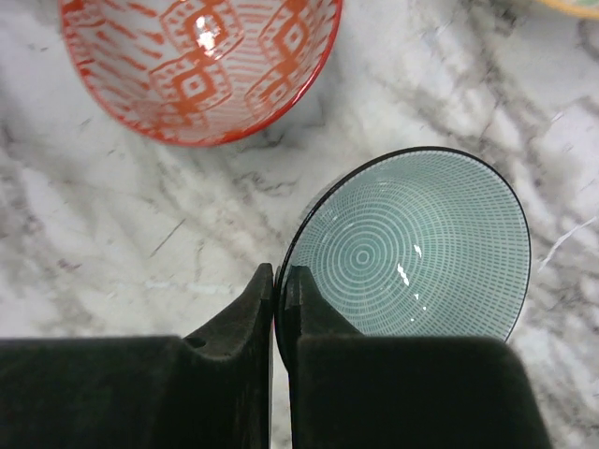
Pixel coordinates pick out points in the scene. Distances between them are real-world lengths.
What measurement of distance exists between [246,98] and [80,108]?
0.106 metres

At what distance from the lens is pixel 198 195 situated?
8.34 inches

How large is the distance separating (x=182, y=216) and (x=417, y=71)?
0.500 ft

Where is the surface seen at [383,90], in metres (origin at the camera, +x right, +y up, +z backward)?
(0.044, 0.072, -0.195)

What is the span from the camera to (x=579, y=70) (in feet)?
0.603

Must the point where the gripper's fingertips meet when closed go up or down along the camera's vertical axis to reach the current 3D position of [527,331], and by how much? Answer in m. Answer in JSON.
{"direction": "down", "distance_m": 0.039}

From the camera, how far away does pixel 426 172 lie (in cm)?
14.6

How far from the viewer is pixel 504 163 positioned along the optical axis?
192mm

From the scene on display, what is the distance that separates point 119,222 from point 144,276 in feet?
0.117

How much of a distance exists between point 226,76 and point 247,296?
0.133 meters

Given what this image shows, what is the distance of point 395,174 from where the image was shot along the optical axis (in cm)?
14.6

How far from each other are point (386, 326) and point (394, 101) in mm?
116

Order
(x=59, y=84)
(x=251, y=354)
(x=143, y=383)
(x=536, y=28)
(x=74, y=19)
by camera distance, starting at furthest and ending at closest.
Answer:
1. (x=59, y=84)
2. (x=536, y=28)
3. (x=74, y=19)
4. (x=251, y=354)
5. (x=143, y=383)

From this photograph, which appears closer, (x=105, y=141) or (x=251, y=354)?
(x=251, y=354)

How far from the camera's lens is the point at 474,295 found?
164 millimetres

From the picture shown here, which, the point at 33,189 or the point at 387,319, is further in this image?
the point at 33,189

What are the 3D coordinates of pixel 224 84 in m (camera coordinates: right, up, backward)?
(-0.040, 0.074, -0.192)

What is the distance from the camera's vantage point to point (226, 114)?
0.184 meters

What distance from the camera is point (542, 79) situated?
0.186 metres

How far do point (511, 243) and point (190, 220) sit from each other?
16.4cm

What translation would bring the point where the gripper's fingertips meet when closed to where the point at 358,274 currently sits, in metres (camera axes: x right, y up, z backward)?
(0.033, -0.004, -0.020)

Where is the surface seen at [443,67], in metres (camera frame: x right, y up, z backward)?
(0.074, 0.083, -0.191)

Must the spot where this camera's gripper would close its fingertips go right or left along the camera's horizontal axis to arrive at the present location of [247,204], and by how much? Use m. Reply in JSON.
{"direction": "left", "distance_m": 0.024}

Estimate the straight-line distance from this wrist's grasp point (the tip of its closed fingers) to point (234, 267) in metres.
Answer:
0.072

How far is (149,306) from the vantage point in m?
0.222

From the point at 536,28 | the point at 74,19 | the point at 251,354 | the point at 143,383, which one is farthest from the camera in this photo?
the point at 536,28

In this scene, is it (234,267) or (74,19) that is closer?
(74,19)
